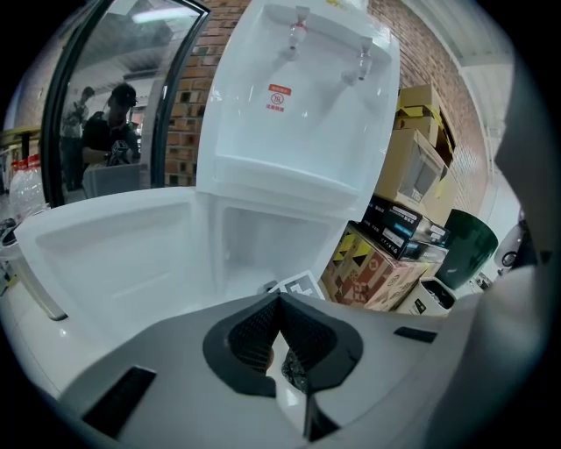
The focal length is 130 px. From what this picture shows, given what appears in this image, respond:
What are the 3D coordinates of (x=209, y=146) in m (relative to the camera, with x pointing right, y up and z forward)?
(-0.099, 0.105, 0.158)

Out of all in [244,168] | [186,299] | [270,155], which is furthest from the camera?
[186,299]

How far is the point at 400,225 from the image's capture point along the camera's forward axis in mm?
329

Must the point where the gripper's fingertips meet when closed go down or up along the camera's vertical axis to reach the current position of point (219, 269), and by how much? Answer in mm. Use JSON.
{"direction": "down", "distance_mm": 56}

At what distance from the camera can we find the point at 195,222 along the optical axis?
0.207 m

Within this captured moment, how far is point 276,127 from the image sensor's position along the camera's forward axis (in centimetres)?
18.5

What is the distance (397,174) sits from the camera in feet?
0.919

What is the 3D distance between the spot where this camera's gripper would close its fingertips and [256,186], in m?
0.131

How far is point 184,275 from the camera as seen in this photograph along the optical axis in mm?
235

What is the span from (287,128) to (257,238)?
233 millimetres

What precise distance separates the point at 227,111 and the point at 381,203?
50.6cm

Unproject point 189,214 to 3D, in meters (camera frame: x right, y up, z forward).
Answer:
(-0.152, 0.012, 0.195)

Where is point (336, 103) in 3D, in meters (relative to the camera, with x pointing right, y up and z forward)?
(0.097, 0.207, 0.177)

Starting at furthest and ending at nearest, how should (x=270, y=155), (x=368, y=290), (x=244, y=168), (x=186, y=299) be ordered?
(x=368, y=290) → (x=186, y=299) → (x=270, y=155) → (x=244, y=168)

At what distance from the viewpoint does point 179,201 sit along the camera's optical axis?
175 mm

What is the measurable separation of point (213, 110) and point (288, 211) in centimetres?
19.7

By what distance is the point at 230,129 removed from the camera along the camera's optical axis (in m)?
0.169

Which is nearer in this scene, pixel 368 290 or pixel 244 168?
pixel 244 168

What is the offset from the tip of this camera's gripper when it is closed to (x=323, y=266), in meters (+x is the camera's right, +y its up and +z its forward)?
(0.107, -0.069, 0.235)

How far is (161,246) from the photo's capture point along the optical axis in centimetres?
18.7

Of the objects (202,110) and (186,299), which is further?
(202,110)

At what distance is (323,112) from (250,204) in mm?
203

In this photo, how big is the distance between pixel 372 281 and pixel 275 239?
32.1 centimetres

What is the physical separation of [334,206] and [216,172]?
7.44 inches

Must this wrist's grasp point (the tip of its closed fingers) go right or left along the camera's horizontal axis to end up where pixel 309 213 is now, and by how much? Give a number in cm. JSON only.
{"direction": "right", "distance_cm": 4.5}

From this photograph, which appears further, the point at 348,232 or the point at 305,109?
the point at 348,232

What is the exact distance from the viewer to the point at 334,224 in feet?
0.896
